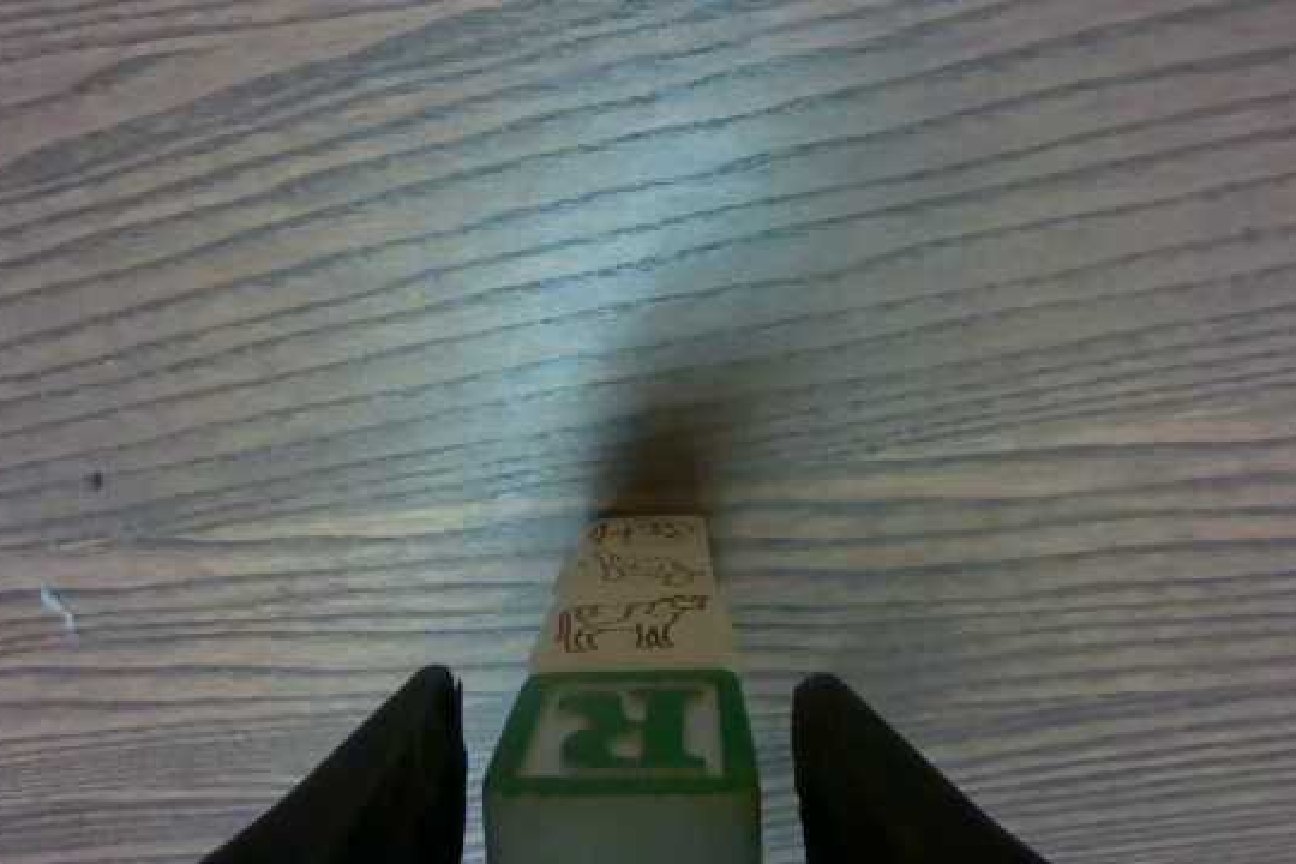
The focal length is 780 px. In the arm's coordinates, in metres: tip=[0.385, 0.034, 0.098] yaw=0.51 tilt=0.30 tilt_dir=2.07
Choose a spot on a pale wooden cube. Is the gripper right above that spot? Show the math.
Pale wooden cube: at (620, 781)
Going straight down, the gripper lands at: (646, 713)
Offset right in the image: about -0.002 m
Offset up in the image: about -0.001 m
Image right, in the arm's axes = (cos(yaw), sin(yaw)) = (cos(0.51), sin(0.51)) = (0.873, 0.488)
Image up, in the arm's axes = (-sin(yaw), cos(yaw)) = (-0.488, 0.873)
Move = offset right * image right + offset up * image up = -0.002 * (0.873, 0.488) + (-0.001) * (-0.488, 0.873) = (-0.001, -0.002) m
Goal = tip + move = (0.385, 0.034) + (-0.001, -0.002) = (0.384, 0.032) m
Distance to move = sqrt((-0.001)^2 + (-0.002)^2) = 0.002 m
Lined up (within 0.02 m)? 0.002 < 0.02, so yes
